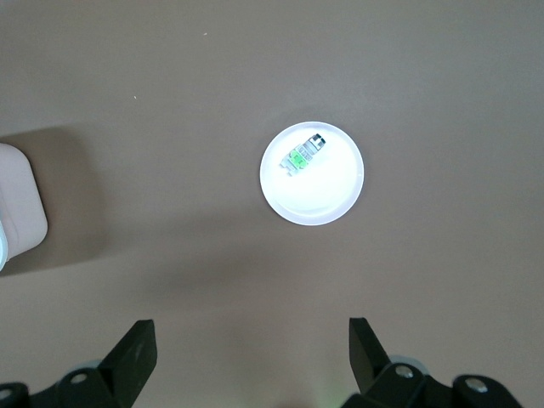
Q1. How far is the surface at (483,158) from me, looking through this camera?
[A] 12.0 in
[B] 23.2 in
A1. B

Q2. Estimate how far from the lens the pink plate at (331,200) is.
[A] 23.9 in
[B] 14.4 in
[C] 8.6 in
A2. A

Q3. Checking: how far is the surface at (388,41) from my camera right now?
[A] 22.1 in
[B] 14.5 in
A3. A

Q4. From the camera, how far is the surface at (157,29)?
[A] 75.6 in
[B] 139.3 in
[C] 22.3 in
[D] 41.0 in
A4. C

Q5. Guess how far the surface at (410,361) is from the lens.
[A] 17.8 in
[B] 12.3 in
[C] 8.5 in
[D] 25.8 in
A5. D

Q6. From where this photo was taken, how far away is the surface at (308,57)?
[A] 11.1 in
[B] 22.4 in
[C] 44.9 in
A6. B

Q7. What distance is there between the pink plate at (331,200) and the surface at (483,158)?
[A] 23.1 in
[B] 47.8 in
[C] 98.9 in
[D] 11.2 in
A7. D

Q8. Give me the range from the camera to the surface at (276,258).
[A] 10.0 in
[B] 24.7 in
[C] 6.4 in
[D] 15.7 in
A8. B

